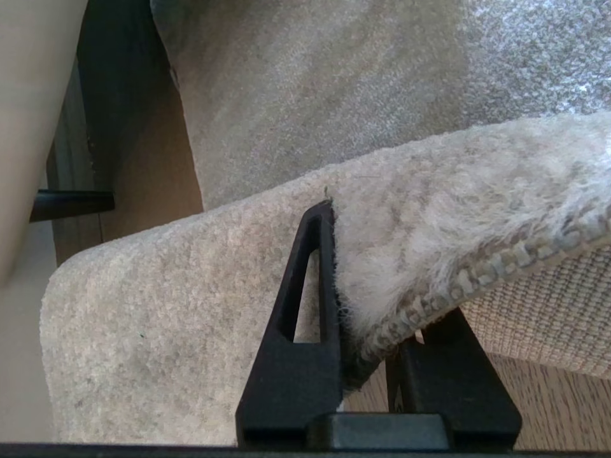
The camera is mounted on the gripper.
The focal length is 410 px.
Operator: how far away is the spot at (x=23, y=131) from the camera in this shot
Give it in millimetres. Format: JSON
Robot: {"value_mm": 333}
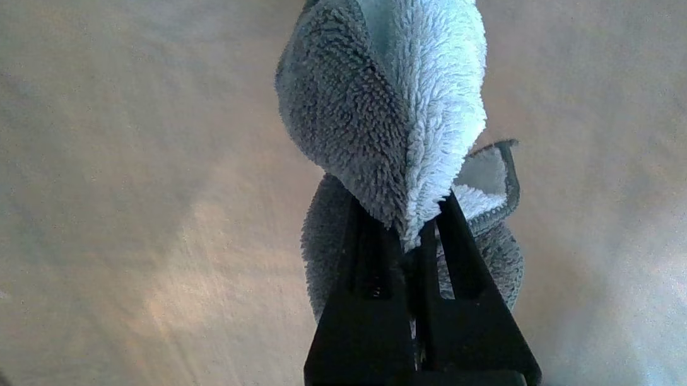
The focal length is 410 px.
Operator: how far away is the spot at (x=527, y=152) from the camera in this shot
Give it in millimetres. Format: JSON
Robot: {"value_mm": 318}
